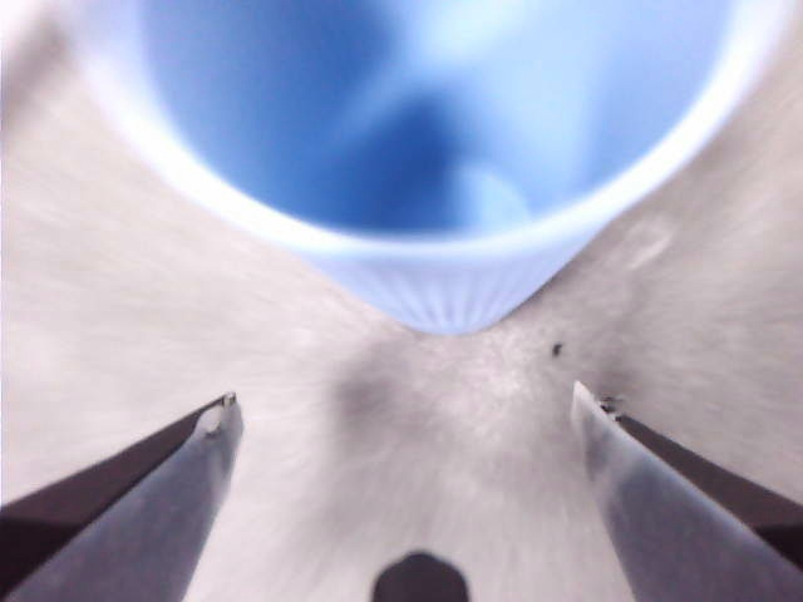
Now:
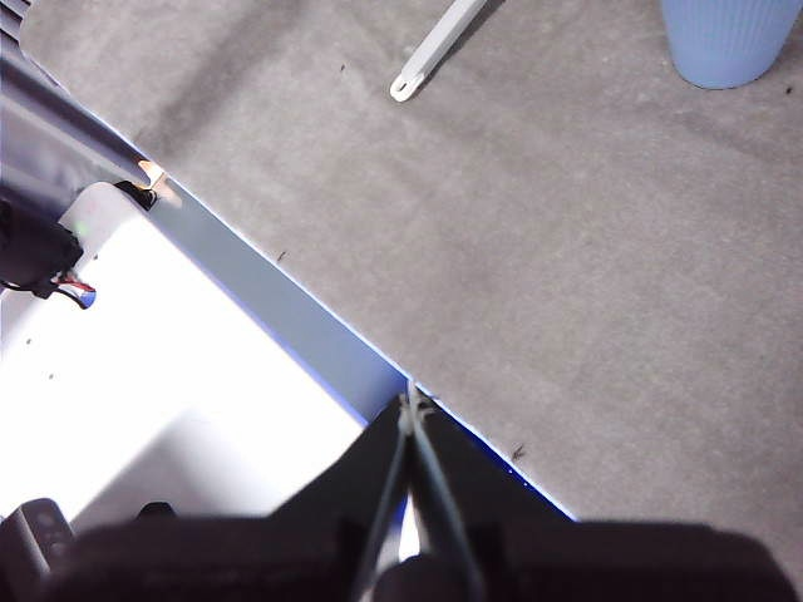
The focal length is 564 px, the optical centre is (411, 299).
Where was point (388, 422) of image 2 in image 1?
on the gripper
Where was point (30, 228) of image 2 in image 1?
out of view
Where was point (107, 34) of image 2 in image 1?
out of view
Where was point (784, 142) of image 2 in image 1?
[562, 460]
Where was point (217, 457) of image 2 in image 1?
out of view
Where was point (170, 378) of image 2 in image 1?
out of view
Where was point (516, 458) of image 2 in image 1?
out of view
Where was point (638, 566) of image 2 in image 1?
on the gripper
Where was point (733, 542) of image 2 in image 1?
on the gripper
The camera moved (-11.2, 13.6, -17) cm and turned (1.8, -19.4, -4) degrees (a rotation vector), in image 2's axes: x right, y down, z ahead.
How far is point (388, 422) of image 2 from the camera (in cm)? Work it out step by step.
In image 1: it moves with the camera, so can't triangulate
Depth by eye ~ 11.2 cm
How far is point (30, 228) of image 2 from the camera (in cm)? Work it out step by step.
In image 1: out of view, so can't triangulate
Depth by eye ~ 44.3 cm
